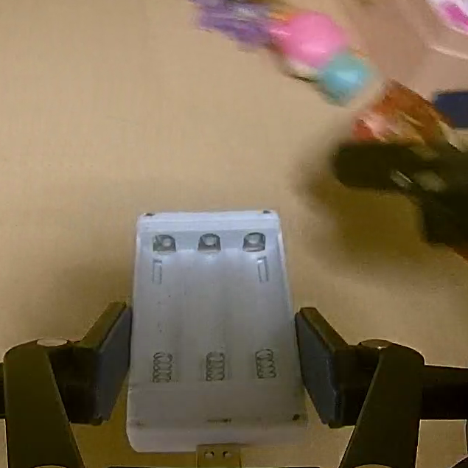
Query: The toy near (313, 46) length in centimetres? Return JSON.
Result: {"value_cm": 6.1}
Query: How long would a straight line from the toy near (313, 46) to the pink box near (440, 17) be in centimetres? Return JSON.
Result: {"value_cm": 8.5}
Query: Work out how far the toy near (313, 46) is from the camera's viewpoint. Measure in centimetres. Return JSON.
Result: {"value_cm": 31.2}
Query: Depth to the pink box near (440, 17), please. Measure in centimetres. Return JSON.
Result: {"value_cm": 31.0}
